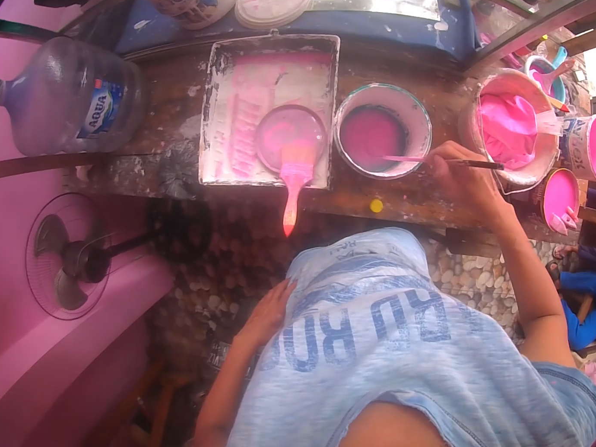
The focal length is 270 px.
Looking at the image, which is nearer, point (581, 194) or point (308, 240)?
point (581, 194)

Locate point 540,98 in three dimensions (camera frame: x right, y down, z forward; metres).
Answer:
(0.496, -0.278, 0.335)

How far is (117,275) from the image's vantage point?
96.4cm

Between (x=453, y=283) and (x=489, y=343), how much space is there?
55.52 inches

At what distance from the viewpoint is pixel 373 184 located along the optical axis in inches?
22.52

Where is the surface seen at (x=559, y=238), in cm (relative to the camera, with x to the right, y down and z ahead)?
(77.8, 4.0, 50.4)

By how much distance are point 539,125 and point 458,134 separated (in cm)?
20.4

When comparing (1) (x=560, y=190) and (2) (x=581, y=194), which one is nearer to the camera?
(1) (x=560, y=190)

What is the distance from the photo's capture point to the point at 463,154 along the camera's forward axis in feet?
0.902

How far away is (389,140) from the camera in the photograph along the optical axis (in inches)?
20.80

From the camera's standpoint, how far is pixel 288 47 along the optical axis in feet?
1.642

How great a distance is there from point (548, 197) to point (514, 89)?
269 mm

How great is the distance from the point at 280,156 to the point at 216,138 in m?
0.158

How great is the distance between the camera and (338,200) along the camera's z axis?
59.1cm

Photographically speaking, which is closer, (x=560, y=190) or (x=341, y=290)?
(x=341, y=290)

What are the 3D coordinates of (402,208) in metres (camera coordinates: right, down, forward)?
(0.239, -0.037, 0.576)

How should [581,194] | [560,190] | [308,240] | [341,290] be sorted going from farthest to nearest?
1. [308,240]
2. [581,194]
3. [560,190]
4. [341,290]

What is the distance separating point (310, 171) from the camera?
1.709 feet

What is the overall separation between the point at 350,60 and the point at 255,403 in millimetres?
623

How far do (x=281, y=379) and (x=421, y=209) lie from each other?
506mm

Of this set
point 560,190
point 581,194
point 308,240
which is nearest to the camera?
point 560,190

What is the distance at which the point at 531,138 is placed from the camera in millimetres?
329

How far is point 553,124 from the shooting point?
31.3 centimetres
